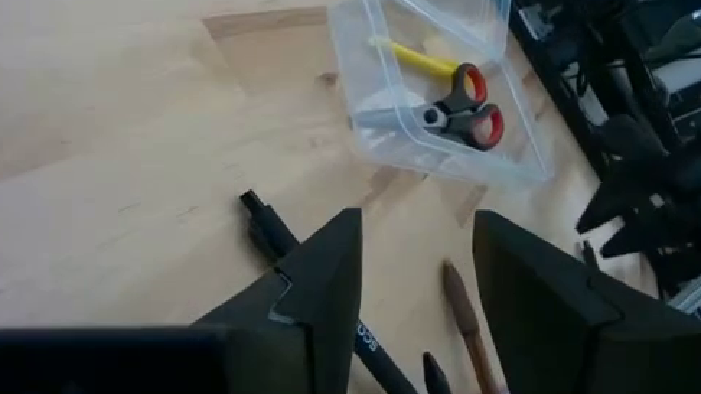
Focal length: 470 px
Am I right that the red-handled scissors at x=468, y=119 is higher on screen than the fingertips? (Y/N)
Y
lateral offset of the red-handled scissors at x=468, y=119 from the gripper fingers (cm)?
6.3 centimetres to the right
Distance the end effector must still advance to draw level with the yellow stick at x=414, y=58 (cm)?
Roughly 26.9 centimetres
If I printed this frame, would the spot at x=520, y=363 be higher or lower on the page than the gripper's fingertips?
Lower
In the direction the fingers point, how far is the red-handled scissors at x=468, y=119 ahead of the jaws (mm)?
Roughly 267 millimetres
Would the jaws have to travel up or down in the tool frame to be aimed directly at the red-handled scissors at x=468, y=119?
Down
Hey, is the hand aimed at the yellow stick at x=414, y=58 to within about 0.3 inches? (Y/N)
N
